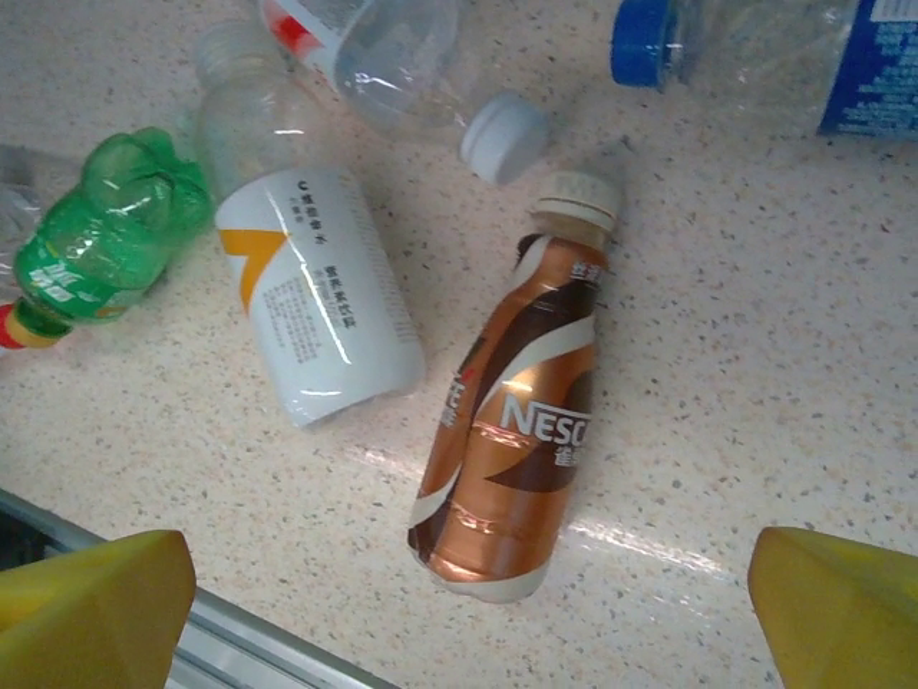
Operator: If the image were flipped top-to-bottom, would the white bottle located at (323, 305) lie to the left or right of the brown bottle located at (502, 465)?
Robot: left
Operator: From the camera's view, which side of the gripper, left or right, is the same side the white bottle located at (323, 305) is on?
Robot: left
Operator: From the camera's perspective, if the gripper moves sideways to knock the blue cap located at (639, 56) aside, is the gripper side closest to the blue cap located at (639, 56) its left or right?
Robot: right
